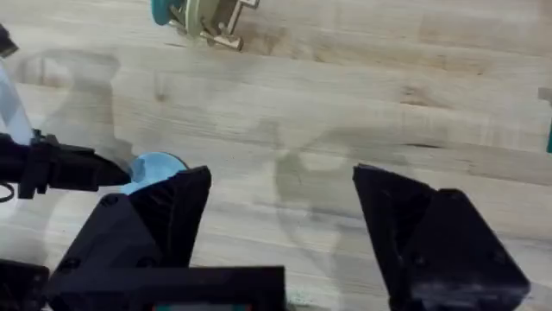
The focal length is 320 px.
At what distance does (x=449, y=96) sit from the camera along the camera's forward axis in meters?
0.46

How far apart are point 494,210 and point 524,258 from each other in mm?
82

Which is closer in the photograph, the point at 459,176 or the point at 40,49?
the point at 459,176

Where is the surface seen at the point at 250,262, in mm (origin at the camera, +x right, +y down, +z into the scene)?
(-45, 171, 486)

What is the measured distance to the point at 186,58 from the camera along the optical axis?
490mm

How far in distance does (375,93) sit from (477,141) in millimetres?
163

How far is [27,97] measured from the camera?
1.670 feet

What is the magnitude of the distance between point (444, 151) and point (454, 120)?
0.05 m

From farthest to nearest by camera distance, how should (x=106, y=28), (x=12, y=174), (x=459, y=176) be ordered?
(x=106, y=28)
(x=459, y=176)
(x=12, y=174)

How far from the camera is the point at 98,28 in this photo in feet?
1.64

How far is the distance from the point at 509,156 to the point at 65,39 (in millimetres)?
703

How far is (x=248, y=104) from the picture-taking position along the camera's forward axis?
0.48m

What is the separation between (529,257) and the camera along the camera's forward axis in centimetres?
45.8

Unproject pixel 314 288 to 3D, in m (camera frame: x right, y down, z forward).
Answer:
(0.053, 0.209, 0.480)

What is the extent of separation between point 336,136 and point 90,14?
433 mm

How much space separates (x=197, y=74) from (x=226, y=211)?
0.710 ft

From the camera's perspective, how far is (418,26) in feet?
1.53

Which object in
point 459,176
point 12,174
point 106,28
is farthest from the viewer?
point 106,28

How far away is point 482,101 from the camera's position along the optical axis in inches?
18.13

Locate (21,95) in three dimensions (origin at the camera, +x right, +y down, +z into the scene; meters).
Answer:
(-0.417, -0.090, 0.510)

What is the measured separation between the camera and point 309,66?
47.7 centimetres

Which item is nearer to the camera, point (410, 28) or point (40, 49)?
point (410, 28)
